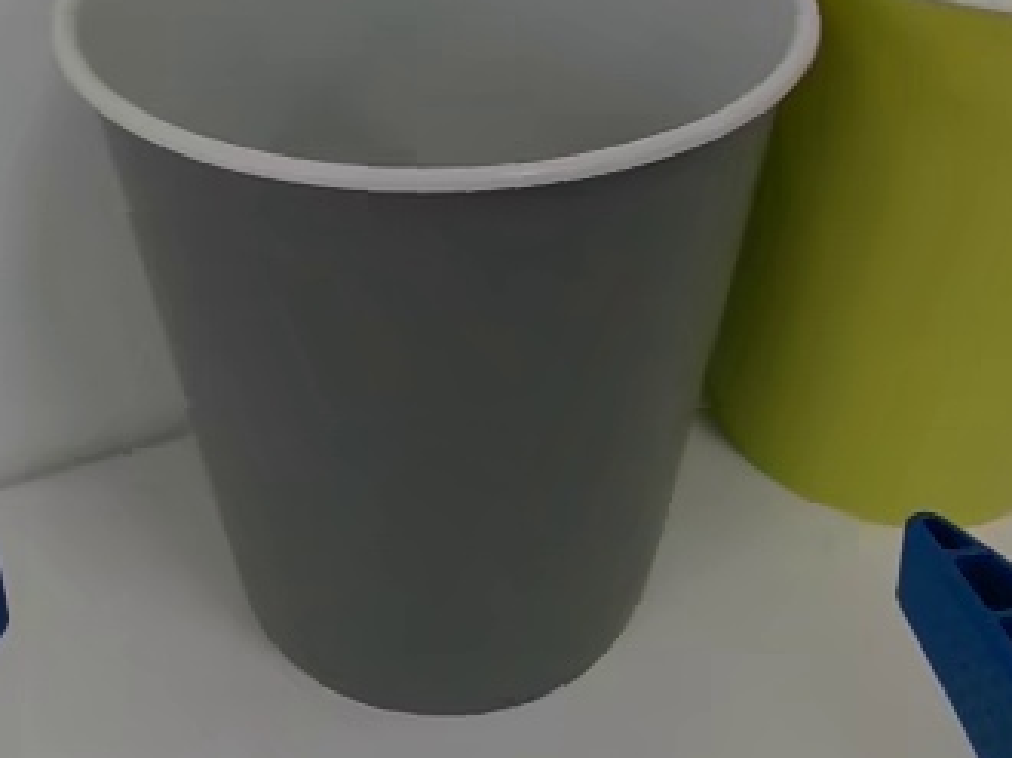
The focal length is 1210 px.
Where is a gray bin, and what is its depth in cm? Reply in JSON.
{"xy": [452, 431], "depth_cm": 31.5}
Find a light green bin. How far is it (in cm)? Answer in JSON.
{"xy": [955, 240], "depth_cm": 38.3}
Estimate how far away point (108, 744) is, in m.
0.392
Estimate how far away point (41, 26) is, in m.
0.396
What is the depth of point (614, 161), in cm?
26.1
